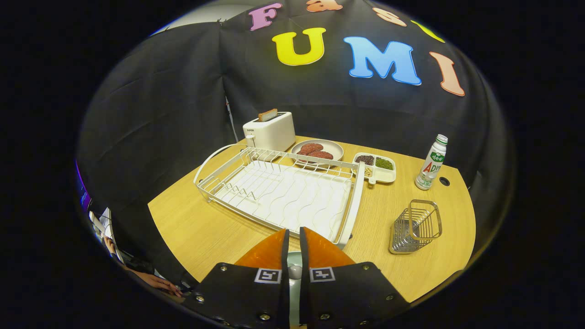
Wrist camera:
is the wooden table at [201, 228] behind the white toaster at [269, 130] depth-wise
no
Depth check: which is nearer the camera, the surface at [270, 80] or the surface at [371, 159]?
the surface at [371, 159]
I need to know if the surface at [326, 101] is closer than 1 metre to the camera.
yes
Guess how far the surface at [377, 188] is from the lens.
around 0.390 metres
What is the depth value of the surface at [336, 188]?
around 0.387 metres
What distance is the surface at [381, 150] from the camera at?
around 0.587 metres
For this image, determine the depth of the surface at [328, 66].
around 0.525 metres
